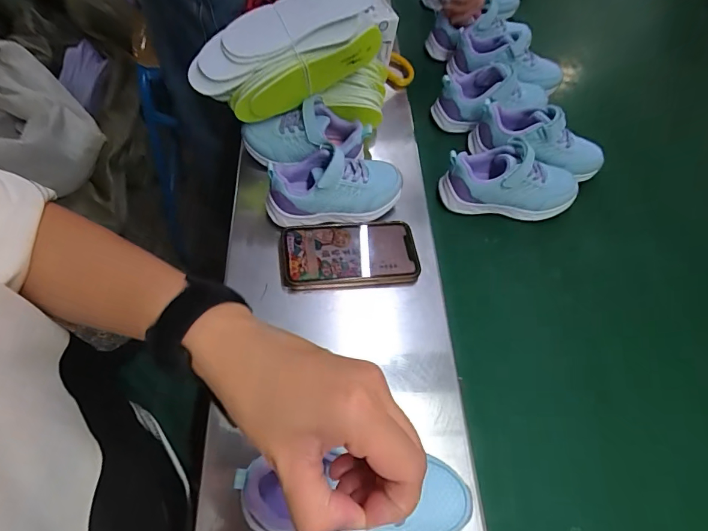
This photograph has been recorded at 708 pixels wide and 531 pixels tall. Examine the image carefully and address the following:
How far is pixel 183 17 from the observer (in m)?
0.654

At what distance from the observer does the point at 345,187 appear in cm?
46.6

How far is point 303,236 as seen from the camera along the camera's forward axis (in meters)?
0.470

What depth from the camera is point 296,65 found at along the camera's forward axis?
1.463 ft

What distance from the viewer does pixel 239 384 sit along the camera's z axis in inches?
7.99

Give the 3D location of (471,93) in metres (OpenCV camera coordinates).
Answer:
(0.179, -0.266, 0.654)

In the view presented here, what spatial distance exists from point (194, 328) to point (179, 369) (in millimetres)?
26

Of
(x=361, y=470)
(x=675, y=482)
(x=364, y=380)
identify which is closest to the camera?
(x=364, y=380)

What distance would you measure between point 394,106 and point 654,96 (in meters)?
1.107

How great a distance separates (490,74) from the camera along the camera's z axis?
2.038 ft

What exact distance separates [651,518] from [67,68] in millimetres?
1564

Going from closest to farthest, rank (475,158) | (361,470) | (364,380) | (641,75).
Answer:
(364,380) < (361,470) < (475,158) < (641,75)

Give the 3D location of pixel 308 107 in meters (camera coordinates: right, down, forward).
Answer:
(-0.055, -0.191, 0.500)

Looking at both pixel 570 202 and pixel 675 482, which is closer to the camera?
pixel 675 482

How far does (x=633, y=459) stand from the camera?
41.6cm

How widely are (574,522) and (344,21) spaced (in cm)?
53.5

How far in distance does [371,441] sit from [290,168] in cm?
37.1

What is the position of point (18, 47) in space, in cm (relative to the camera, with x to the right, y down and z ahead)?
(-87.4, -56.7, 102.8)

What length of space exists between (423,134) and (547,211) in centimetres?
22.4

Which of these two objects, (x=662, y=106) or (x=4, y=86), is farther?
(x=662, y=106)

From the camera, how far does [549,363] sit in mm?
475

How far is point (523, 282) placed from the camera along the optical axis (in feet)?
1.744

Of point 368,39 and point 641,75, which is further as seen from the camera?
point 641,75
